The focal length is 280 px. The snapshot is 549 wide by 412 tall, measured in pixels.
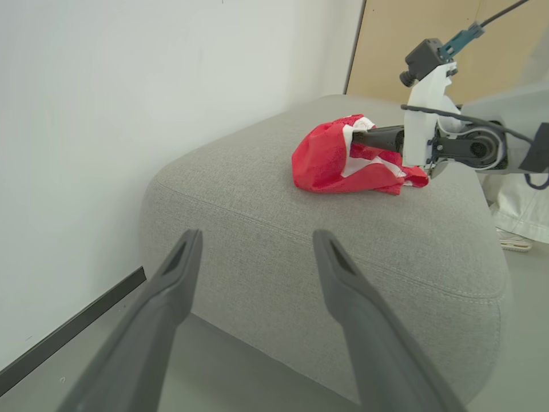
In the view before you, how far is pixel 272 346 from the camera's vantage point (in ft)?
1.289

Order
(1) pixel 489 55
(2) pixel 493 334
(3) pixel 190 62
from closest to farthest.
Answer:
(2) pixel 493 334, (3) pixel 190 62, (1) pixel 489 55

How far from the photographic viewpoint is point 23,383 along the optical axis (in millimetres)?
411

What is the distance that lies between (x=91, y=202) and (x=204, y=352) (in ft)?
1.111

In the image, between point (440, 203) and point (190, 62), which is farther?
point (190, 62)

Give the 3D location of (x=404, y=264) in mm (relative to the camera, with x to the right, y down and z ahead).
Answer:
(144, 65, 313)

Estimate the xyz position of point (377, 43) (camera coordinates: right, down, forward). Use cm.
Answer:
(51.6, -81.5, 137.7)

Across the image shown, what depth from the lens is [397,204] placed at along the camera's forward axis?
37.0 centimetres

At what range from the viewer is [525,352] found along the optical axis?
0.585m

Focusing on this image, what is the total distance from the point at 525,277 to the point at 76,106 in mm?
1163

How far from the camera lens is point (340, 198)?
376 millimetres

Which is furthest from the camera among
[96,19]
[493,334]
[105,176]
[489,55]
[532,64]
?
[489,55]

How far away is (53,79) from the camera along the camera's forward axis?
340mm

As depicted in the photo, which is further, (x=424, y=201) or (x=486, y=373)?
(x=424, y=201)

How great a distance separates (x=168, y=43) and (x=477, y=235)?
1.861ft

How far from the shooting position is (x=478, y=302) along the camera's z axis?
0.957ft

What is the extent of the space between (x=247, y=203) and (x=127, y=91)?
0.954 feet

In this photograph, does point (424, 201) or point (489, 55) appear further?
point (489, 55)

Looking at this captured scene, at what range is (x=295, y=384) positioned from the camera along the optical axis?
49.7cm

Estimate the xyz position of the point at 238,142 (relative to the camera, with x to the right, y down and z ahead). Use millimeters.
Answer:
(-69, -119, 520)

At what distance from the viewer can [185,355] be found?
50.5cm

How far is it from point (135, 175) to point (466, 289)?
1.776 ft

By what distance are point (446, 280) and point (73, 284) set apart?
22.64 inches
